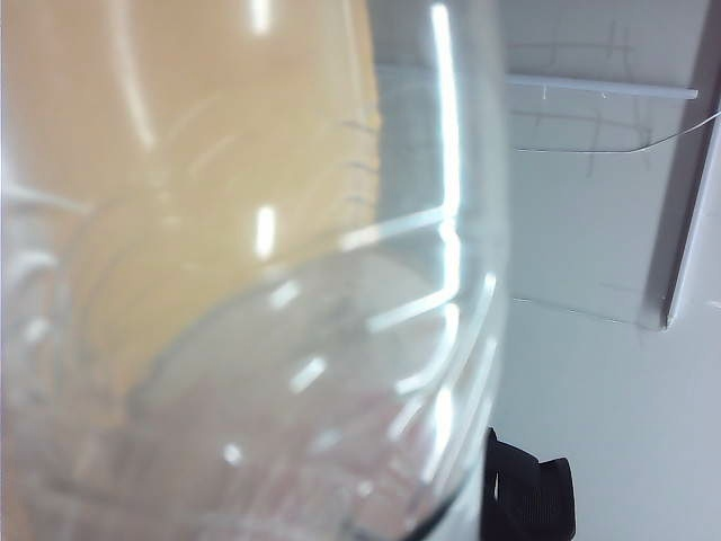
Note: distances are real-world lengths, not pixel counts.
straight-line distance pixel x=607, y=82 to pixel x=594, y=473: 116.6 centimeters
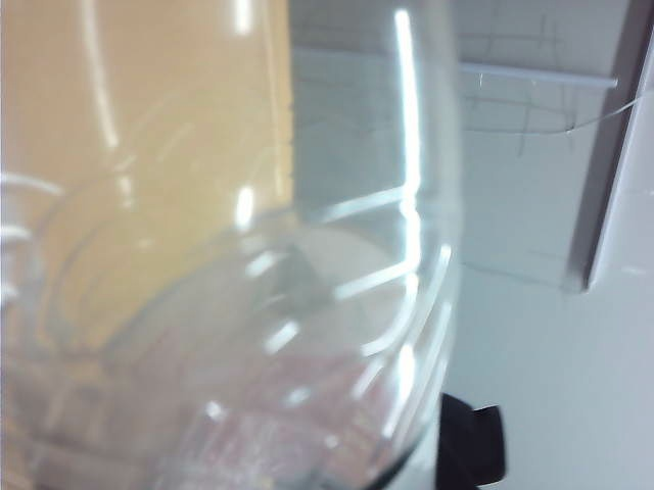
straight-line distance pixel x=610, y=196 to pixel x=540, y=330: 48.1 centimeters
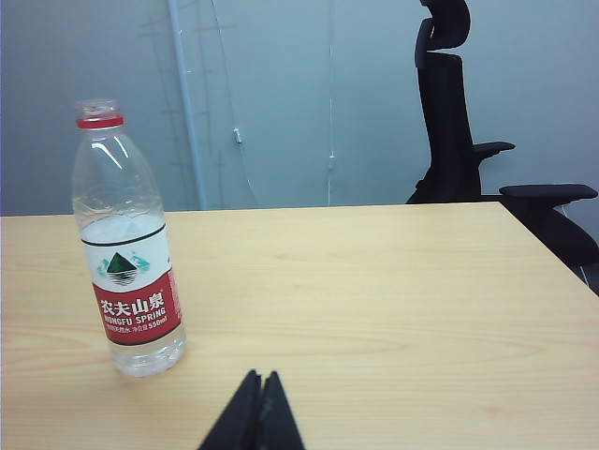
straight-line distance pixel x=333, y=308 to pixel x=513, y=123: 164.5 centimeters
